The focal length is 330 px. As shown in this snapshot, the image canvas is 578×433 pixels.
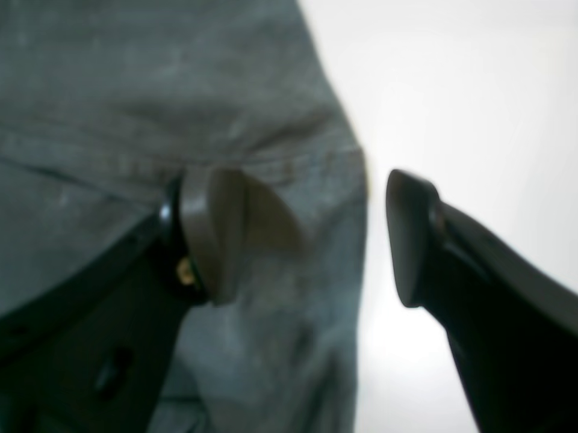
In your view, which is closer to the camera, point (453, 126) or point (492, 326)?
point (492, 326)

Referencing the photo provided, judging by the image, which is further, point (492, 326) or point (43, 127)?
point (43, 127)

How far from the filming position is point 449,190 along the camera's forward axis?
13.1 centimetres

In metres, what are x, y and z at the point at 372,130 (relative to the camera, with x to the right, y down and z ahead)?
(0.032, -0.033, 0.123)

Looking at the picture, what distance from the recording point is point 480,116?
0.13 m

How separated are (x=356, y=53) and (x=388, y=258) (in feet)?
0.25

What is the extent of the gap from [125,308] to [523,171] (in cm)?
15.0

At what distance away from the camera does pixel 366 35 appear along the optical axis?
0.387 feet

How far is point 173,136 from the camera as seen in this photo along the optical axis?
0.12 meters

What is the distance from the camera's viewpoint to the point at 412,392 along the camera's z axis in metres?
0.15

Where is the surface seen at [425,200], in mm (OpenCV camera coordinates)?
(35, -4, 82)

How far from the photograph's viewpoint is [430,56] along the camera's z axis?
12.0 cm

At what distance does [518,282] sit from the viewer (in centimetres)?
5.9

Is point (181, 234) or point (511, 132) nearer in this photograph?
point (181, 234)

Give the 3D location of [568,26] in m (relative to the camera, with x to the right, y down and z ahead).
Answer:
(0.110, -0.075, 0.121)

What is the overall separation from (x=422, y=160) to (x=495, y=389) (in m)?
0.09

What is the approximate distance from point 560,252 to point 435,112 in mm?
88

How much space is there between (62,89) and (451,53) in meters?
0.14

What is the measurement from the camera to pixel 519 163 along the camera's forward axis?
130 mm

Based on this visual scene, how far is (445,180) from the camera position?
5.12 inches
